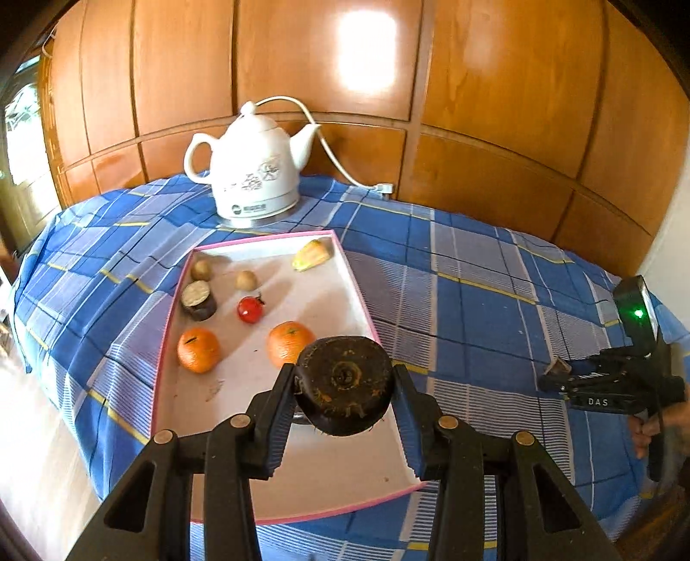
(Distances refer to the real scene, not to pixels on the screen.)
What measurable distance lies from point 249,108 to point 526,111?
49.9cm

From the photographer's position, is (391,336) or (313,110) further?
(313,110)

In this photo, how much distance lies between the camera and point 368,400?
0.314 feet

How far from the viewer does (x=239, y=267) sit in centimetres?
31.9

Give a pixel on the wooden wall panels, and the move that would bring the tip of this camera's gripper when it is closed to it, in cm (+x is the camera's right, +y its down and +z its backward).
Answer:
(474, 108), offset (24.5, -39.4, -22.0)

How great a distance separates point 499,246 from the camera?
0.417m

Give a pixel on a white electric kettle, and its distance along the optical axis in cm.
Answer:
[254, 173], 34.1 cm

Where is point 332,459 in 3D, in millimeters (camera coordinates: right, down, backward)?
(-8, 118, -171)

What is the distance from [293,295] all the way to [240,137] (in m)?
0.259

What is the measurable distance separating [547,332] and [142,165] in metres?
1.064

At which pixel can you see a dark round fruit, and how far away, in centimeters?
(345, 384), 10.0 centimeters

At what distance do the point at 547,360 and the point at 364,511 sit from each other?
0.889 ft

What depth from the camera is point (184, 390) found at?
198 millimetres

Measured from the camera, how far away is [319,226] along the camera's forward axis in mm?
401

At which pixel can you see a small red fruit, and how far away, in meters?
(249, 309), 0.245 meters

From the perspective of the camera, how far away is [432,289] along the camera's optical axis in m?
0.322

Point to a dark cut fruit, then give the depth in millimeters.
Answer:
(199, 297), 243 millimeters

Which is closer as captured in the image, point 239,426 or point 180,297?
point 239,426

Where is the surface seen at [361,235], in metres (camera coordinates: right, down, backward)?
(0.028, -0.096, -0.384)

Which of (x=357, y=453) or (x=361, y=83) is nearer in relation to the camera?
(x=357, y=453)

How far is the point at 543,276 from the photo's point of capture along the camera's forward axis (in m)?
0.371

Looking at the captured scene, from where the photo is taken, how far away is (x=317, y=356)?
0.347ft
